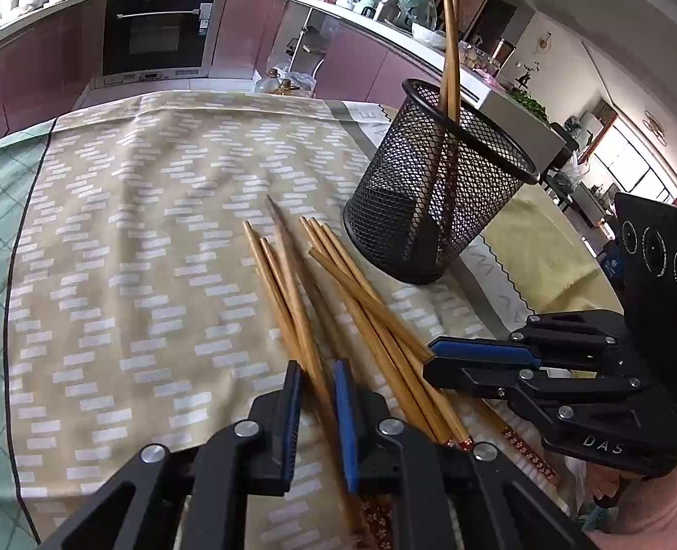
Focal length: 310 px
<question>Which one is farther, camera-wise: the point at (375, 288) or the point at (281, 129)?
A: the point at (281, 129)
B: the point at (375, 288)</question>
<answer>A: the point at (281, 129)</answer>
<question>Which is farther from the spot the photo was taken from, the point at (459, 320) or the point at (332, 503)?
A: the point at (332, 503)
B: the point at (459, 320)</question>
<answer>B: the point at (459, 320)</answer>
<question>Tell me the distance from the camera to the point at (285, 208).
A: 18.9 centimetres
B: 42.0 centimetres
C: 28.2 centimetres</question>
<answer>A: 18.9 centimetres</answer>
<question>Along the viewing direction, how far away is the point at (292, 215)?
A: 32.1 centimetres
B: 54.8 centimetres
C: 11.0 centimetres
D: 18.8 centimetres</question>
<answer>D: 18.8 centimetres</answer>
<question>Between the point at (332, 503) and the point at (207, 263), what's the distance?
A: 26.1 centimetres
B: 6.3 centimetres
C: 12.8 centimetres
D: 3.1 centimetres</question>
<answer>C: 12.8 centimetres</answer>
<question>Estimate depth: the point at (207, 263).
A: 43.4 centimetres
B: 30.2 centimetres
C: 14.6 centimetres
D: 21.0 centimetres</question>
<answer>C: 14.6 centimetres</answer>
